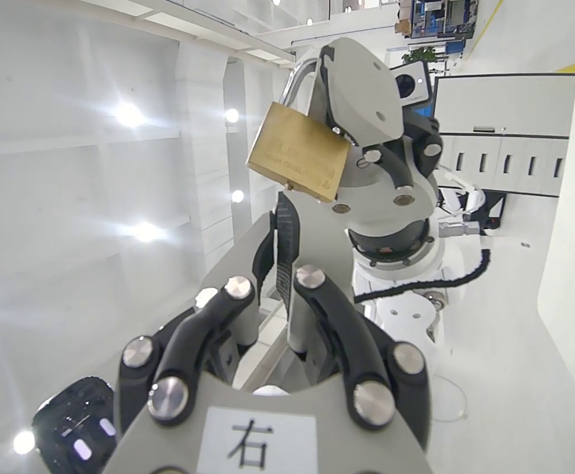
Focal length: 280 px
### The spot at (x=35, y=307) and the spot at (x=572, y=187): which of them is farther from the lens?
spot at (x=35, y=307)

### What's the depth to the spot at (x=573, y=221) in cm? Number only.
46.2

### Judge whether the spot at (x=315, y=187) lies more than 31 cm away from the camera. True or false?
False.

### Depth of the spot at (x=299, y=173) from the viewer in cm? Number only.
14.8

### Could you check if the spot at (x=70, y=237) is closer to the camera than 580 cm? True or false?
True.

### Estimate how far from the lens the spot at (x=115, y=108) is. Give it in cm. Number only.
288.1

### Please estimate how far the spot at (x=572, y=187) lies from the spot at (x=573, y=221). Give it in cm. Number only.
5.9

